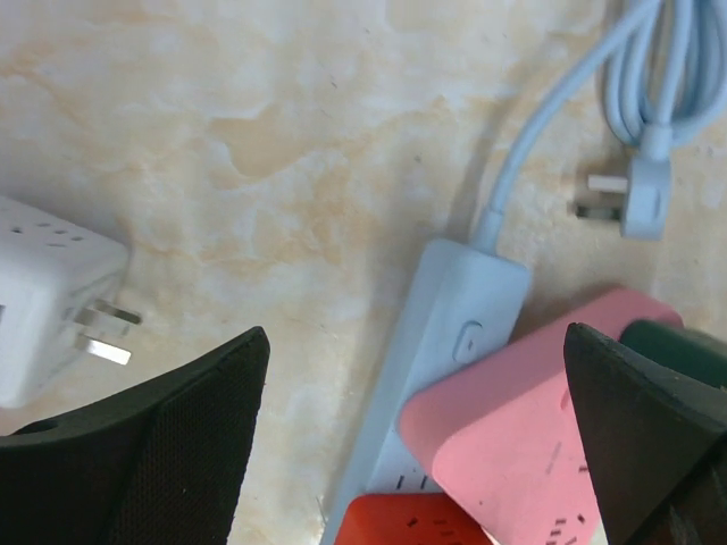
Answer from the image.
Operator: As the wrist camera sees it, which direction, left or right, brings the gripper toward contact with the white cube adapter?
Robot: Left
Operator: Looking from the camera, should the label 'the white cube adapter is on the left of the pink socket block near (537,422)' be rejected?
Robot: No
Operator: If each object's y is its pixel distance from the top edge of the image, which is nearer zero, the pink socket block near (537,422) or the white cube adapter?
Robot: The white cube adapter
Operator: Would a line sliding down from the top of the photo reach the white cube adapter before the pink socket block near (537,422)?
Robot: Yes
